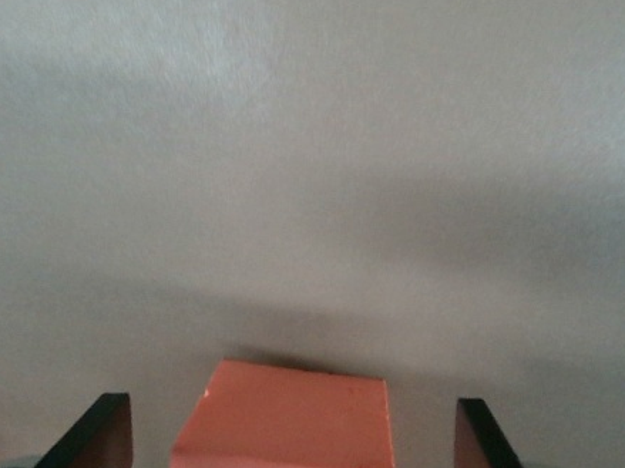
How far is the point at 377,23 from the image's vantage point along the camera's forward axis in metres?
0.18

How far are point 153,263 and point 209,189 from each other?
0.04 m

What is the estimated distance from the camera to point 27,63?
19.6 cm

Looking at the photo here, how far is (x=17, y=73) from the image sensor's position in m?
0.20

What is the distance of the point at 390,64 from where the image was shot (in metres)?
0.18

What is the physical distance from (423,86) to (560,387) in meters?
0.12

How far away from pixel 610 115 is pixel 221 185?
0.442 feet

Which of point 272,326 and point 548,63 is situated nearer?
point 548,63

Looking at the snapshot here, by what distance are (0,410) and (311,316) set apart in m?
0.13

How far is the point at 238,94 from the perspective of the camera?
19.0cm

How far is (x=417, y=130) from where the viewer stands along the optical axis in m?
0.19

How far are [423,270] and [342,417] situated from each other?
58 millimetres

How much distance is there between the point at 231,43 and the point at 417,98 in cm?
6.6

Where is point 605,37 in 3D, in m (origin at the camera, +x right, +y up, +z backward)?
(0.096, 0.064, -0.174)

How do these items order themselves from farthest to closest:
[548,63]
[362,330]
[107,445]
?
[362,330], [548,63], [107,445]

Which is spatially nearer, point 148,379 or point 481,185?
point 481,185

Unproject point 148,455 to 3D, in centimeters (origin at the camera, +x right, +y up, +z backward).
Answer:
(-6.5, -8.8, -22.3)

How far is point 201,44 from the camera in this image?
0.19 meters

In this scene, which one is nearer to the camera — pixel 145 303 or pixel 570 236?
pixel 570 236

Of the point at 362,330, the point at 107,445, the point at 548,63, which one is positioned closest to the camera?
the point at 107,445

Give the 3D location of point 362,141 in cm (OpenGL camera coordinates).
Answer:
(1.7, 3.2, -18.9)

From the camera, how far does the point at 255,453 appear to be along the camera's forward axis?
0.487 ft

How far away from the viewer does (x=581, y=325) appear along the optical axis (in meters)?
0.19
